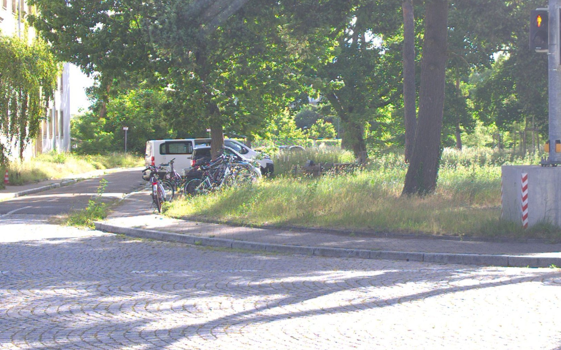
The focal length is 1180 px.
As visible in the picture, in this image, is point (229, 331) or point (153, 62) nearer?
point (229, 331)

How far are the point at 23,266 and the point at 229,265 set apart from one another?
8.57 ft

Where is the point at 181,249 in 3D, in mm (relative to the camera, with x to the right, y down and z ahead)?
(-1472, 1103, 17607)

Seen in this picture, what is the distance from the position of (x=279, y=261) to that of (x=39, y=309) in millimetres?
5299

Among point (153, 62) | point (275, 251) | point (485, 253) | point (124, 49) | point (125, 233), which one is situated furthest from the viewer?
point (124, 49)

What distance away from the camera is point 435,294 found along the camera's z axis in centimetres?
1153

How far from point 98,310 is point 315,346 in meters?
2.72

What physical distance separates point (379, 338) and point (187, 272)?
17.1 ft

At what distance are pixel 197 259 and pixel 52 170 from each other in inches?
1636

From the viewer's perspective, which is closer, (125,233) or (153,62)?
(125,233)

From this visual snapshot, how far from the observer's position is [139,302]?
11100 mm

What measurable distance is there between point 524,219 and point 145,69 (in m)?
21.7

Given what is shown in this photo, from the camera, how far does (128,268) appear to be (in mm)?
14550

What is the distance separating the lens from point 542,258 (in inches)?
610

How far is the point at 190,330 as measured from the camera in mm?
9573

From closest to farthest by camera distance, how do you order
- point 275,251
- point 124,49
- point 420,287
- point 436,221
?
point 420,287 → point 275,251 → point 436,221 → point 124,49

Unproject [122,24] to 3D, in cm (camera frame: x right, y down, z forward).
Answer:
(-501, -473, 3736)

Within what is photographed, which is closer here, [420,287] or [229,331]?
[229,331]

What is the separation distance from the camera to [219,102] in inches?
1523

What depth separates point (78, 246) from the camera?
18113mm

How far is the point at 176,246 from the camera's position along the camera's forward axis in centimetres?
1844

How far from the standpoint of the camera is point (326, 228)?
19.4 m

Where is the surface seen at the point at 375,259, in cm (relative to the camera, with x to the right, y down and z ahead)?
(133, 117, 1658)
